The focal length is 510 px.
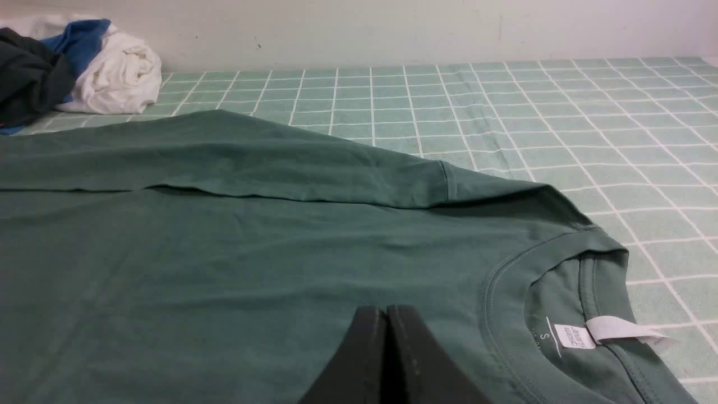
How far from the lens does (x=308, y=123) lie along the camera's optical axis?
1.973ft

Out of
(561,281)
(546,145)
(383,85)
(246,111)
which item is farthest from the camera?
(383,85)

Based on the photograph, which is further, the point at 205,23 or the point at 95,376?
the point at 205,23

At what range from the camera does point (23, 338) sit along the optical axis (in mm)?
326

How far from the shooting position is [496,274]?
0.37 metres

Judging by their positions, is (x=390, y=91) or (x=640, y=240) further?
(x=390, y=91)

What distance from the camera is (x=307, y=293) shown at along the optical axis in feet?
1.17

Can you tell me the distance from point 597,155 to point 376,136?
9.05 inches

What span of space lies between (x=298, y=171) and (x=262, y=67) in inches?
13.83

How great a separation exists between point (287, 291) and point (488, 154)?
0.27 meters

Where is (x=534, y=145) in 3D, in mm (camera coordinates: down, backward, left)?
(-70, -540, -174)

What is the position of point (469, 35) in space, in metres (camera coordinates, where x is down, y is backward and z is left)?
(-0.256, -0.743, -0.145)

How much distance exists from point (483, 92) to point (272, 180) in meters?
0.34

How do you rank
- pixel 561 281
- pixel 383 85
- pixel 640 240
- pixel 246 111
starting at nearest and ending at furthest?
1. pixel 561 281
2. pixel 640 240
3. pixel 246 111
4. pixel 383 85

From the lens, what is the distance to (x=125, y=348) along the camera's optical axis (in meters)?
0.32

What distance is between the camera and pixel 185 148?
0.51 meters

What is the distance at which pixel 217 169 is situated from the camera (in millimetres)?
491

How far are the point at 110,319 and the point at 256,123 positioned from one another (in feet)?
0.92

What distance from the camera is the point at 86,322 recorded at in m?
0.34

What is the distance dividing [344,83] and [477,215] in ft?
1.17

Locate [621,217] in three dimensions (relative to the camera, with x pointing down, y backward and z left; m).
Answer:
(0.006, -0.425, -0.210)

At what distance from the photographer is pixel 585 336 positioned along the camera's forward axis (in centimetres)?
31.2

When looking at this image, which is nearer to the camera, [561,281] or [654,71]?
[561,281]
